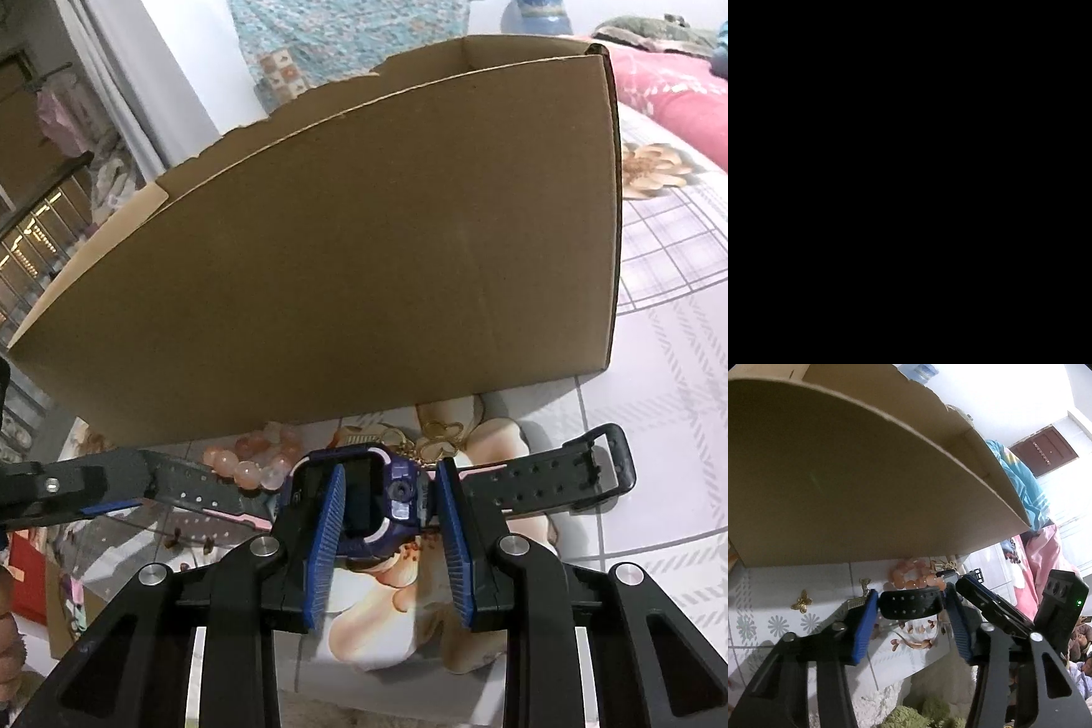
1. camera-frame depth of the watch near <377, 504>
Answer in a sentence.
The depth is 11.9 centimeters.
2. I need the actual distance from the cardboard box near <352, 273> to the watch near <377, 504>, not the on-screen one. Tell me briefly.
Straight line: 7.2 centimeters.
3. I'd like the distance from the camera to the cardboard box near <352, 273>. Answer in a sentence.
That's 10.3 centimeters.
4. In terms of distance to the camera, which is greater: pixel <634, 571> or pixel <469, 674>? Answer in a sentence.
Pixel <469, 674> is the farther one.
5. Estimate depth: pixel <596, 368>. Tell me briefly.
Roughly 12.5 centimeters.
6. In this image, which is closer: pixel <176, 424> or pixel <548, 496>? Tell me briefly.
Pixel <548, 496>, I think.
